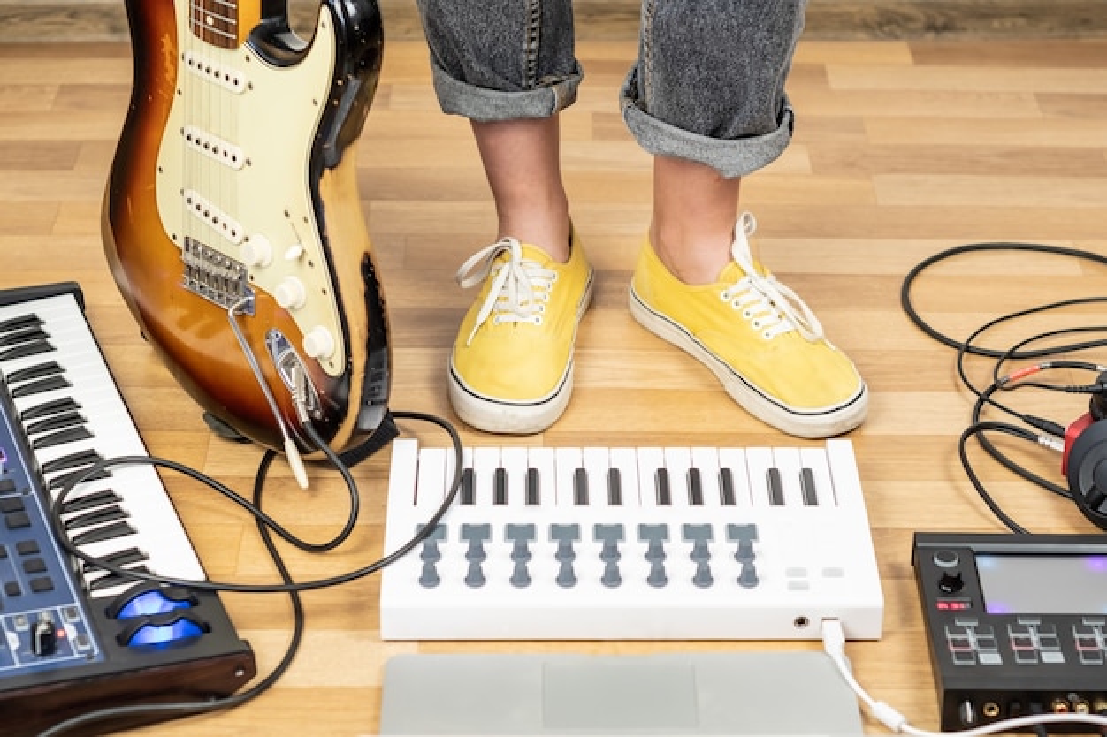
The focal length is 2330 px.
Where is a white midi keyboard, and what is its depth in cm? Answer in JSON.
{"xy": [628, 545], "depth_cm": 168.0}
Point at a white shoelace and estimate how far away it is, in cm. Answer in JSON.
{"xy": [766, 294], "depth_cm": 185.9}
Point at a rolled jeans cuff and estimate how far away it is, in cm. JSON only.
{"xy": [706, 145], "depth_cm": 175.3}
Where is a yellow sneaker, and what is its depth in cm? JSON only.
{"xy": [754, 341], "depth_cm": 184.6}
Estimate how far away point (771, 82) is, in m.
1.729
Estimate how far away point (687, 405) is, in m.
1.868
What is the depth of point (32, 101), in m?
2.260
